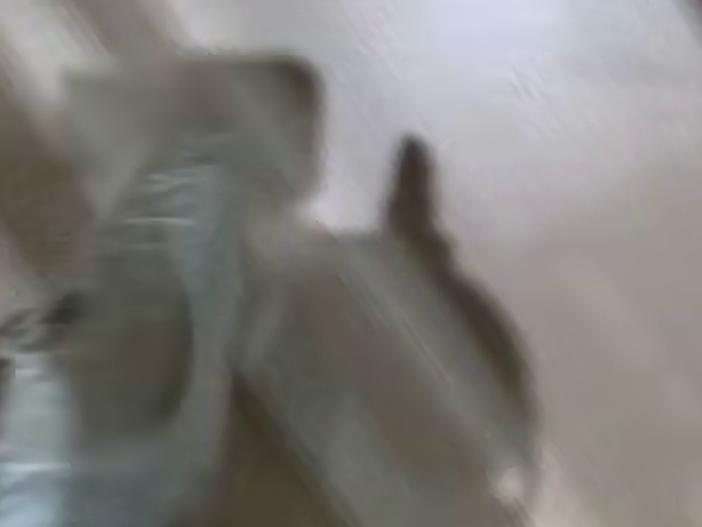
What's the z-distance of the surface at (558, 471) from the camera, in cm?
The depth is 38.2 cm.
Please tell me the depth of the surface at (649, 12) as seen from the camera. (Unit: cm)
Approximately 35.7 cm.
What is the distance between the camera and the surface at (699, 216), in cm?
It's about 36.7 cm away.
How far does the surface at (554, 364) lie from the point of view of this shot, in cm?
It's roughly 37.6 cm from the lens.
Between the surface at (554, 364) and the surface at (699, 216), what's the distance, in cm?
The distance is about 7.0 cm.
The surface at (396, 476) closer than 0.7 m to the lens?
yes
